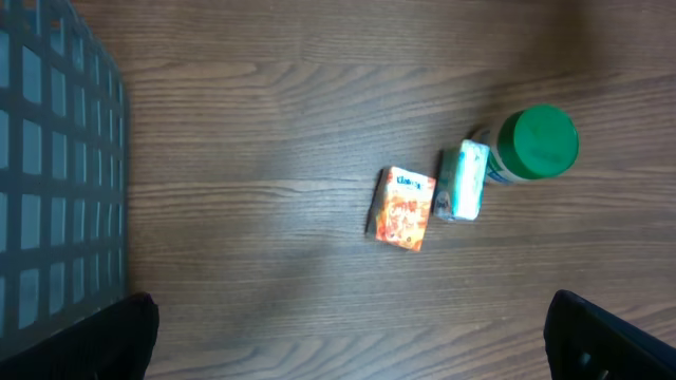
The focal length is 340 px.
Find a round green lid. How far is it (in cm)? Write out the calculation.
Pixel: (539, 141)
Opposite edges: (500, 157), (575, 130)
Size in pixels = √((575 - 500)² + (157 - 130)²) = 80 px
Physical size ≈ 7.1 cm
Depth = focal length × physical size / size in pixels = 340 × 7.1 / 80 = 30.2 cm
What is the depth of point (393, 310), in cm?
35.6
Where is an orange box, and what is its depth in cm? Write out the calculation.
Pixel: (402, 202)
Opposite edges: (391, 243), (412, 173)
Size in pixels = √((412 - 391)² + (243 - 173)²) = 73 px
Physical size ≈ 7.2 cm
Depth = focal length × physical size / size in pixels = 340 × 7.2 / 73 = 33.5 cm
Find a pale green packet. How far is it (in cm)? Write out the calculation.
Pixel: (458, 191)
Opposite edges: (454, 220), (467, 140)
Size in pixels = √((467 - 454)² + (220 - 140)²) = 81 px
Physical size ≈ 7.7 cm
Depth = focal length × physical size / size in pixels = 340 × 7.7 / 81 = 32.3 cm
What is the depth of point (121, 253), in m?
0.287
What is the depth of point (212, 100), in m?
0.343
